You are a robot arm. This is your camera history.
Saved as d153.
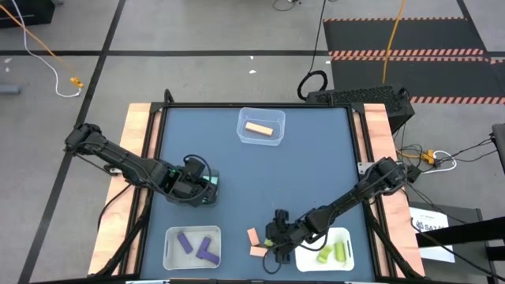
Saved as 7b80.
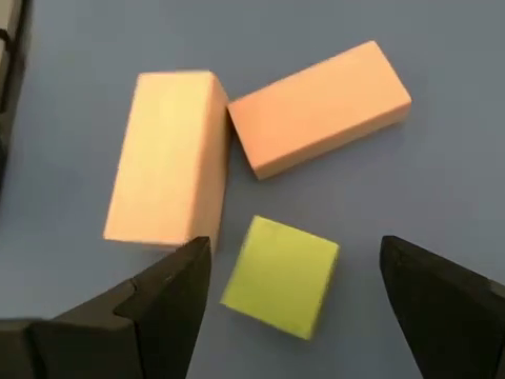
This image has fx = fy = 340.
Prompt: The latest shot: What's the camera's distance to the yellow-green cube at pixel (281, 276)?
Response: 3.8 inches

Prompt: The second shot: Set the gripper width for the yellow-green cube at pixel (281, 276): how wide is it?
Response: 1.1 inches

